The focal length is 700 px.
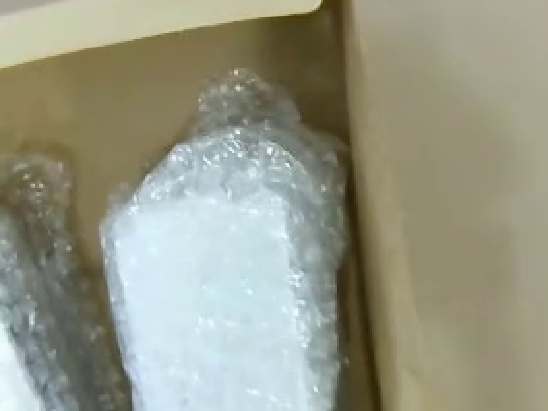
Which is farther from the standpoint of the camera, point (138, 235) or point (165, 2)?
point (138, 235)

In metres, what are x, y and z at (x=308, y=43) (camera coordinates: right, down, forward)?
(0.012, -0.057, 0.244)

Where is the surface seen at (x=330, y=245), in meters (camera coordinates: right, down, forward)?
(0.015, 0.011, 0.190)

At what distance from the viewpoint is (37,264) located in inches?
8.99

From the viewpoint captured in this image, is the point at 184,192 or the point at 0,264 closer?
the point at 184,192

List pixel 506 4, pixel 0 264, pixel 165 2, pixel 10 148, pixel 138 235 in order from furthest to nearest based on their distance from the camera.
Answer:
1. pixel 10 148
2. pixel 506 4
3. pixel 0 264
4. pixel 138 235
5. pixel 165 2

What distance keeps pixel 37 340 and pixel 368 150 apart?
11.4 cm

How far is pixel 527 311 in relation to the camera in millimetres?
254

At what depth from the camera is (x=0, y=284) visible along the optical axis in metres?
0.20

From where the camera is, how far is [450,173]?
0.25 m

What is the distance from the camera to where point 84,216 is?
0.26m

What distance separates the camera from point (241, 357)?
7.15 inches

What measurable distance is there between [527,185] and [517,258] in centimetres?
2.8

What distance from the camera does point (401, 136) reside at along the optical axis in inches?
9.82

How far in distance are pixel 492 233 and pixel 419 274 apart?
0.103 ft

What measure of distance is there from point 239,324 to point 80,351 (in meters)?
0.08

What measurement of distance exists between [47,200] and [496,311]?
0.17m

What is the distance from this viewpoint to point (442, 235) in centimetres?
25.3

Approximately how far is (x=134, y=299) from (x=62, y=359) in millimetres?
49

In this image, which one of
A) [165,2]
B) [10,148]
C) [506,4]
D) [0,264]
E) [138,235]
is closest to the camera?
[165,2]

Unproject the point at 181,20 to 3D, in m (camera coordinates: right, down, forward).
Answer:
(-0.022, -0.043, 0.158)

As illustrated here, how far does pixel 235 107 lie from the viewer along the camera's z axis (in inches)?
9.26
